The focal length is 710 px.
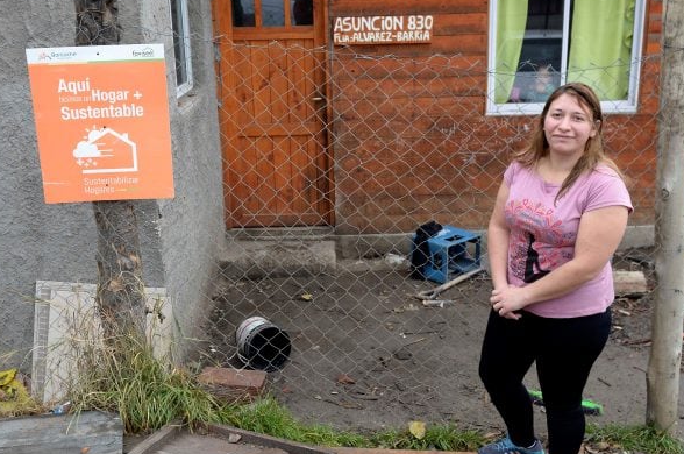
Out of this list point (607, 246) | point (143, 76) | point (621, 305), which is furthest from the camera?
point (621, 305)

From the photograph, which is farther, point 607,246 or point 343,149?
point 343,149

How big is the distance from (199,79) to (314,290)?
7.07ft

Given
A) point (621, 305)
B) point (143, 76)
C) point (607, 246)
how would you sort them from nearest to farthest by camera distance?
point (607, 246) < point (143, 76) < point (621, 305)

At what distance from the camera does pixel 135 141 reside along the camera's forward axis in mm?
3428

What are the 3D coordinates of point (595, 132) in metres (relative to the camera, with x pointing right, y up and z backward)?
(1.02, 0.38, -2.92)

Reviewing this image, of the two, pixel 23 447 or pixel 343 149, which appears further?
pixel 343 149

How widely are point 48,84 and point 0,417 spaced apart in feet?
5.99

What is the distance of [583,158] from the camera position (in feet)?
9.59

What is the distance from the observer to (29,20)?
13.5 ft

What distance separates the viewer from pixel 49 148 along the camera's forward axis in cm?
339

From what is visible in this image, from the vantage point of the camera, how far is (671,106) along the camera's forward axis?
3418mm

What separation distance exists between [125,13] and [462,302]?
375 centimetres

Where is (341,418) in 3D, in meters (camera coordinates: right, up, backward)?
(0.00, -1.16, -4.33)

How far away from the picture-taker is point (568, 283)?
2.87 metres

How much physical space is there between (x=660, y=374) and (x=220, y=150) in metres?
4.51

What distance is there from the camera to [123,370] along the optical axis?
3621 mm

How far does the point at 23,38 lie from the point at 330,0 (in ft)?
10.7

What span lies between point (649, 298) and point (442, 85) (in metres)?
2.70

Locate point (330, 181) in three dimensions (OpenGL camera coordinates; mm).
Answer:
(-113, 463, -7205)

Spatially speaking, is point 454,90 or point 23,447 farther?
point 454,90

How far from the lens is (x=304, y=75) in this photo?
7024mm

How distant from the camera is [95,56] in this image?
330cm
